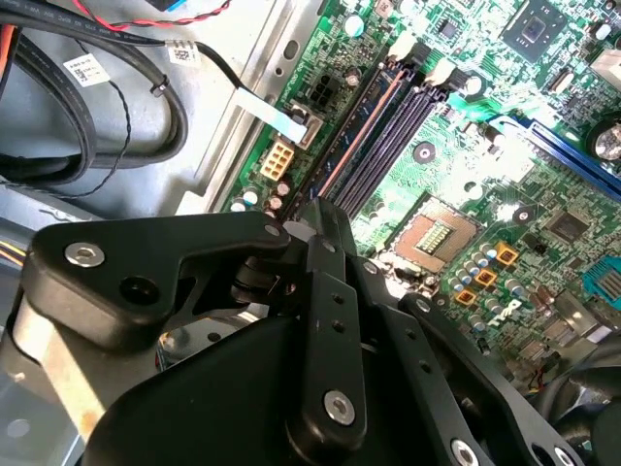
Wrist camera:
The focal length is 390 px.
Is the spot at (x=445, y=364) located more distant from the camera compared to the spot at (x=183, y=363)? Answer yes or no.
Yes
Is the spot at (x=155, y=131) located more distant from the camera compared to the spot at (x=441, y=336)? Answer yes or no.
Yes
Is the spot at (x=32, y=105) located more distant from the camera compared to the spot at (x=235, y=310)? Answer yes or no.
Yes
